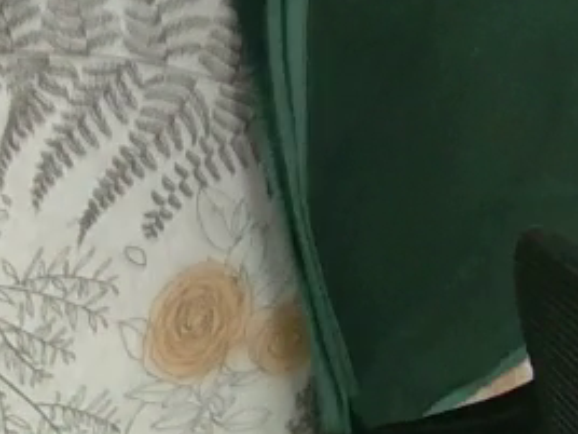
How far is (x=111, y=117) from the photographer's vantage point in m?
0.25

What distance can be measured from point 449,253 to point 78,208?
164 millimetres

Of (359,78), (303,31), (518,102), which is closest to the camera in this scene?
(303,31)

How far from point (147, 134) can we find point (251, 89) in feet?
0.12

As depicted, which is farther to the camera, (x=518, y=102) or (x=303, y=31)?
(x=518, y=102)

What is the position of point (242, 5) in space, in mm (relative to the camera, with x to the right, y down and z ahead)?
(-14, -61, 264)

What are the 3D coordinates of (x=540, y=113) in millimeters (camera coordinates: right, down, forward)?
(100, -42, 373)

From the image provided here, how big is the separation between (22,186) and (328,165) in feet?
0.34

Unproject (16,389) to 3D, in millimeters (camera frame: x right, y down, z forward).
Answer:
(-75, 47, 259)

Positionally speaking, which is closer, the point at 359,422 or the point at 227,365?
the point at 227,365

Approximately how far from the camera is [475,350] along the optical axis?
39.6 centimetres

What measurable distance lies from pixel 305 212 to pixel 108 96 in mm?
79

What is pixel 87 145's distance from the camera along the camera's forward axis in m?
0.25

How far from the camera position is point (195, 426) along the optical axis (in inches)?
12.20

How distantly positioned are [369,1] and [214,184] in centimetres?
7.6

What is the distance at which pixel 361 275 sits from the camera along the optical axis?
13.16 inches

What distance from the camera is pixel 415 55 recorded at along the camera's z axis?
314 millimetres

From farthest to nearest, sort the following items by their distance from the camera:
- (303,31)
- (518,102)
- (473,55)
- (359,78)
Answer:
(518,102) → (473,55) → (359,78) → (303,31)

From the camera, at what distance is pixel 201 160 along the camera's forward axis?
0.900 ft

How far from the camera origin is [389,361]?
0.36 metres

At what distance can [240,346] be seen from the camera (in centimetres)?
31.0

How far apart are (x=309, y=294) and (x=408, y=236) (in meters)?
0.06

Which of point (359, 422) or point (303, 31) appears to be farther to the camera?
point (359, 422)
